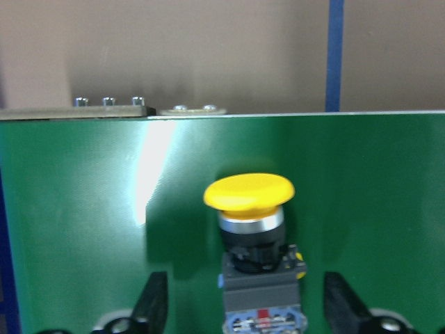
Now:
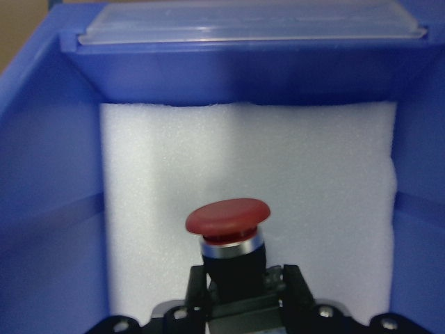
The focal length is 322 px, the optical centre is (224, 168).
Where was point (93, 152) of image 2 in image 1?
out of view
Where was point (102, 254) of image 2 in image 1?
out of view
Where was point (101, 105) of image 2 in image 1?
out of view
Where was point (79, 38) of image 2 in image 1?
out of view
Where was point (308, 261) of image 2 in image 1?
out of view
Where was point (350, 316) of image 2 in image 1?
on the gripper
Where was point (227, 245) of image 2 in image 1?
moved
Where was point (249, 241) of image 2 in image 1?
moved
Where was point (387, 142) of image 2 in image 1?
out of view
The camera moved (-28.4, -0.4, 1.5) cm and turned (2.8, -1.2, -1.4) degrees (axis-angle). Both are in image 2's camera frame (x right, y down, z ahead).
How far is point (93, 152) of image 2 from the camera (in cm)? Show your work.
Same point in image 1: out of view, so can't triangulate
Estimated depth ≈ 18.2 cm
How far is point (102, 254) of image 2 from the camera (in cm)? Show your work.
Same point in image 1: out of view, so can't triangulate
Estimated depth ≈ 19.2 cm
